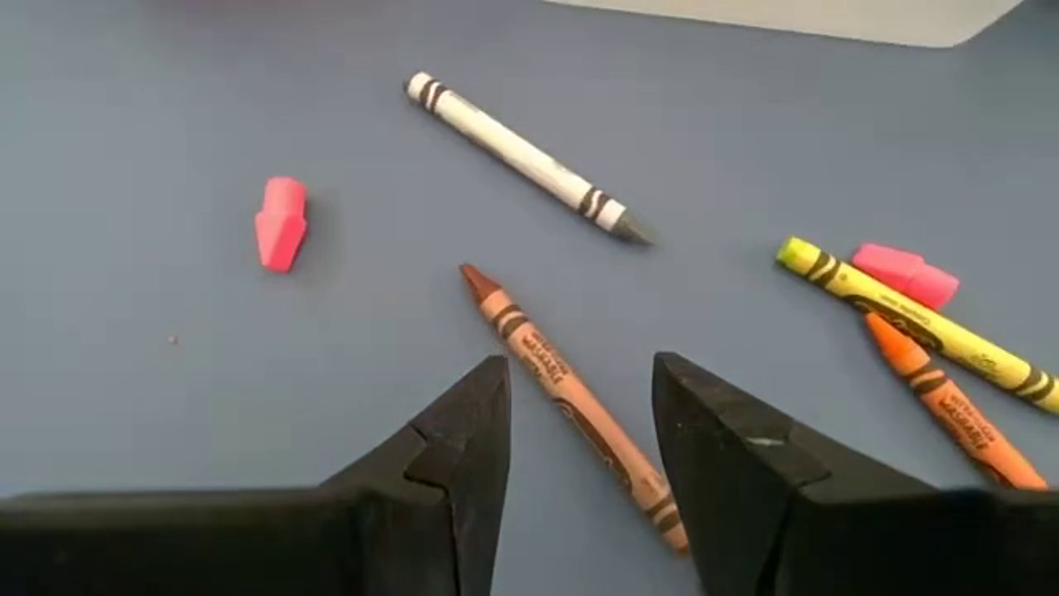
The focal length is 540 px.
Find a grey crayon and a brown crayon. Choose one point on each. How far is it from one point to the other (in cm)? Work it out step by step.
Grey crayon: pixel (522, 158), depth ≈ 15.8 cm
Brown crayon: pixel (563, 384), depth ≈ 13.6 cm
Difference in the image plane ≈ 6.4 cm
Depth difference = 15.8 − 13.6 = 2.2 cm
Straight-line distance = √(difference in the image plane² + depth difference²) = √(6.4² + 2.2²) = 6.8 cm
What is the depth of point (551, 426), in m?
0.139
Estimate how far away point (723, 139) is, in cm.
17.0
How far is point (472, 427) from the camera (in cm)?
7.3
